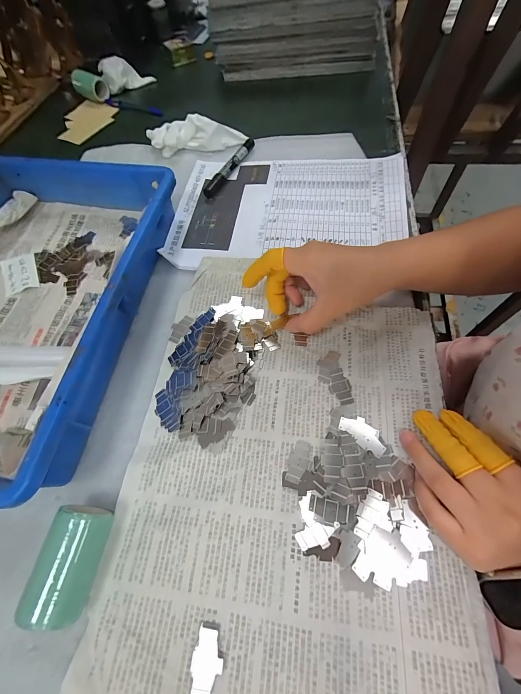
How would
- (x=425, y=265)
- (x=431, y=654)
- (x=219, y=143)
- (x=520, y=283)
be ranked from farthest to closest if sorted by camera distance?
1. (x=219, y=143)
2. (x=520, y=283)
3. (x=425, y=265)
4. (x=431, y=654)

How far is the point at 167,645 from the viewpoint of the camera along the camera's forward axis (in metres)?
0.198

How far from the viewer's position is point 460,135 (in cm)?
62.9

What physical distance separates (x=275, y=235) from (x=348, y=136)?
240 millimetres

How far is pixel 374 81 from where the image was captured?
53.0 centimetres

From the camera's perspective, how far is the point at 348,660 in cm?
18.7

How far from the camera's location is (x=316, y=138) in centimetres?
44.8

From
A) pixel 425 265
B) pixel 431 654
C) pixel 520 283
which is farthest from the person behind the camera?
pixel 520 283

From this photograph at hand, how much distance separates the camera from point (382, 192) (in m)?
0.372

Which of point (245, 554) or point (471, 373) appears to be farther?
point (471, 373)

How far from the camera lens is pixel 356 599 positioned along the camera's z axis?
20.1 centimetres

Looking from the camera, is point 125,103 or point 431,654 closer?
point 431,654

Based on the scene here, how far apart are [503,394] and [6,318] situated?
0.491 metres

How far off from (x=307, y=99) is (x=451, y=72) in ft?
0.824

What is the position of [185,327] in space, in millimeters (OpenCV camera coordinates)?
(-81, -21, 312)

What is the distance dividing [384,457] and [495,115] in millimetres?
835

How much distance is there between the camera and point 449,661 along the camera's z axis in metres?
0.183

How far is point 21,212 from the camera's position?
37.3cm

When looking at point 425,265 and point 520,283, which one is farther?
point 520,283

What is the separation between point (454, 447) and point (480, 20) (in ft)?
1.543

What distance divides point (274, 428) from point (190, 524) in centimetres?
10.1

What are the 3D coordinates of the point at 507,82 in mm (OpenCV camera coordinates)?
(518, -555, 600)

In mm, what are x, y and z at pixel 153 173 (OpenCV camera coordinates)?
(-129, -211, 346)
